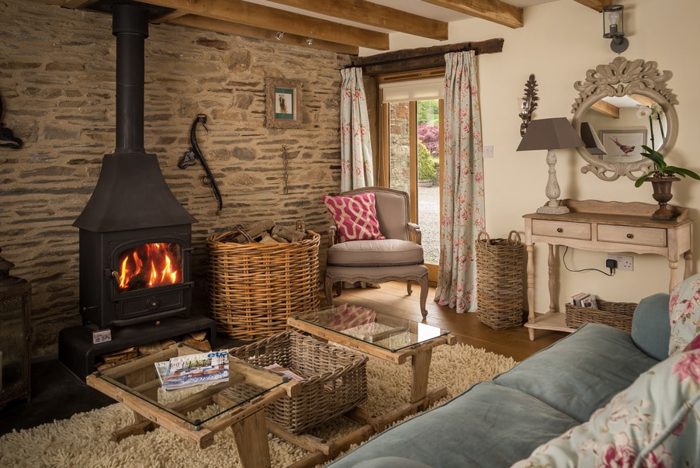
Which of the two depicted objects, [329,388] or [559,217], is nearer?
[329,388]

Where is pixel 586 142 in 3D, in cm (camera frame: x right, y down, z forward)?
(174, -67, 424)

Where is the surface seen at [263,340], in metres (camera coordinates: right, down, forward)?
(-0.44, 0.54, 3.00)

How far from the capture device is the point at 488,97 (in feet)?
15.6

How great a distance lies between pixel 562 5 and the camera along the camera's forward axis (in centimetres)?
425

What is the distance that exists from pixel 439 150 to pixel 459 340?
2173 mm

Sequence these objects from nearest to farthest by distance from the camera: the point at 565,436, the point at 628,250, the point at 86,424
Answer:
1. the point at 565,436
2. the point at 86,424
3. the point at 628,250

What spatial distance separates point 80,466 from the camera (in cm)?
248

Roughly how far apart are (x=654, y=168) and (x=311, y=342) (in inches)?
104

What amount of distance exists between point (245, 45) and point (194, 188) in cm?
129

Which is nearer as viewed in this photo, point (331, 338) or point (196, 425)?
point (196, 425)

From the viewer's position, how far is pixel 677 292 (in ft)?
7.14

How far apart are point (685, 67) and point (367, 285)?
3276 mm

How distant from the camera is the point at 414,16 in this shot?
4.72 m

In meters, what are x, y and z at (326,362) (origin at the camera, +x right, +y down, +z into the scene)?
(-0.12, 0.65, 2.93)

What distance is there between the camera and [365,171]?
5668 millimetres

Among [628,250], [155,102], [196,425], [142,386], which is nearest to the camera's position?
[196,425]

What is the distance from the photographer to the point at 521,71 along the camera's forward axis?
452 cm

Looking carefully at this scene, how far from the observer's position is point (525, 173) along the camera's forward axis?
4569 millimetres

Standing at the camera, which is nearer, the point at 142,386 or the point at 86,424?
the point at 142,386

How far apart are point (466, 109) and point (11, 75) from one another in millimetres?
3253

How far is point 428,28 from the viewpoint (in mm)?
4833

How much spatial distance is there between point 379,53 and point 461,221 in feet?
6.09
